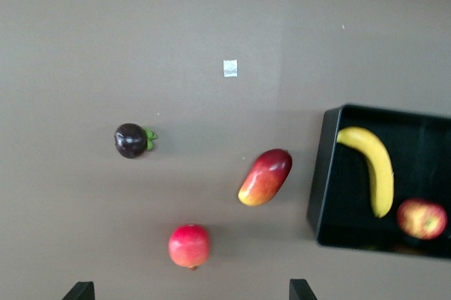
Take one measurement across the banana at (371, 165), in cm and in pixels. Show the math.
Actual span ≈ 16.7 cm
Opposite edges: (352, 126), (391, 204)
Span in pixels = √((391 - 352)² + (204 - 126)²) = 87 px
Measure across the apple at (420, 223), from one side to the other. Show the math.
Actual span ≈ 7.1 cm
Opposite edges: (416, 237), (427, 200)
Span in pixels = √((427 - 416)² + (237 - 200)²) = 39 px
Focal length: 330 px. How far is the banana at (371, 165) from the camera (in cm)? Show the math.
Distance = focal length × actual span / span in pixels = 330 × 16.7 / 87 = 63.3 cm
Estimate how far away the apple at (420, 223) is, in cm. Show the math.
Distance = focal length × actual span / span in pixels = 330 × 7.1 / 39 = 60.1 cm
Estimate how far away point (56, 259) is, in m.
0.665
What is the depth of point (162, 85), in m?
0.608
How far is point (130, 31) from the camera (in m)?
0.593
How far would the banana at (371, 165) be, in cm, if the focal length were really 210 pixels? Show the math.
Distance = focal length × actual span / span in pixels = 210 × 16.7 / 87 = 40.3 cm
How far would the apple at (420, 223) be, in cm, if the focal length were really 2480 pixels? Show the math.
Distance = focal length × actual span / span in pixels = 2480 × 7.1 / 39 = 451.5 cm
